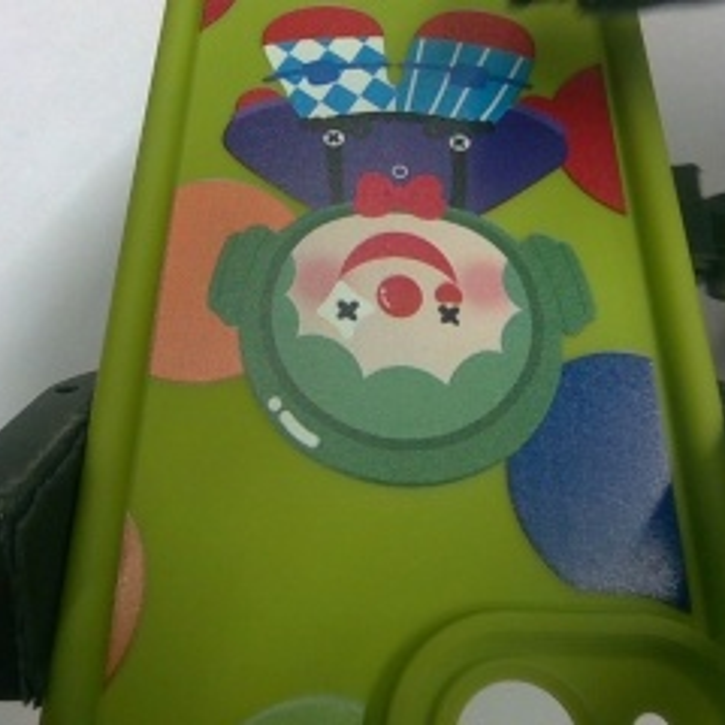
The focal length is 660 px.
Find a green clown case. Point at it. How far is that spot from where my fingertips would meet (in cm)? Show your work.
Where the fingertips would meet: pixel (388, 399), depth ≈ 11.2 cm
Green clown case: pixel (412, 518), depth ≈ 6.8 cm
Forward = object depth - fingertip depth = 6.8 - 11.2 = -4.4 cm
Right of the fingertips ≈ -0.2 cm
Down from the fingertips ≈ 1.0 cm
Distance = √(forward² + right² + down²) = √((-4.4)² + (-0.2)² + 1.0²) = 4.5 cm
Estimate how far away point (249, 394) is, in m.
0.074
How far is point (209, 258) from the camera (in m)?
0.080
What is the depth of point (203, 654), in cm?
6.5
